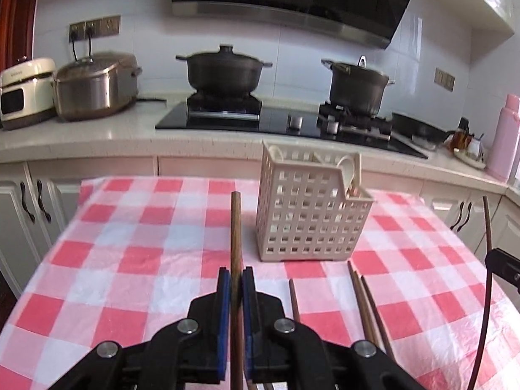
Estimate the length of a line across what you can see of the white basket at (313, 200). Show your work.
Physical span ≈ 15.7 cm
Edges: (309, 259), (320, 149)
Apparent span = √((320 - 309)² + (259 - 149)²) = 111 px
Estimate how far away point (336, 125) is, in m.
0.623
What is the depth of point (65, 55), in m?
0.829
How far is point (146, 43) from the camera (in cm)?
86.8
